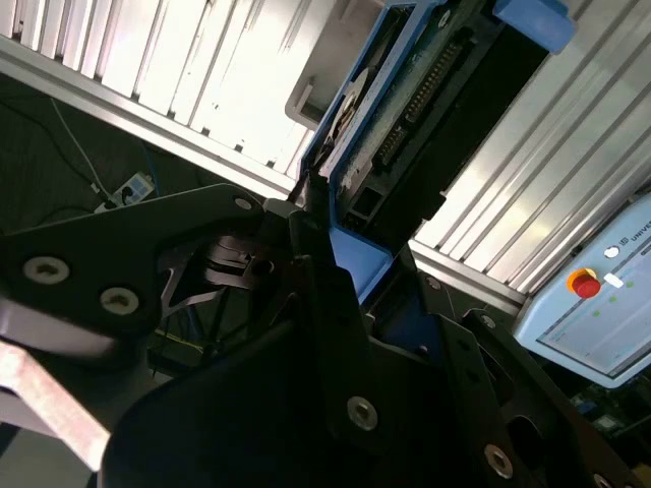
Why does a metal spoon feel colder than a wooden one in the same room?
Metal conducts heat away from your hand faster than wood does.
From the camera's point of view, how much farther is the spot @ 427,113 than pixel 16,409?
4.2 centimeters.
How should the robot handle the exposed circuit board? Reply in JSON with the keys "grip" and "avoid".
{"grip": "hold gently by the surrounding frame", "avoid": "pressing on the connectors or components"}
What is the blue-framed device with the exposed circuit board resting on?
A ribbed metal surface
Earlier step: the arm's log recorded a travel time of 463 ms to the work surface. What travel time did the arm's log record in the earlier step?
The log recorded a travel time of 463 ms.
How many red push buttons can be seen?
One
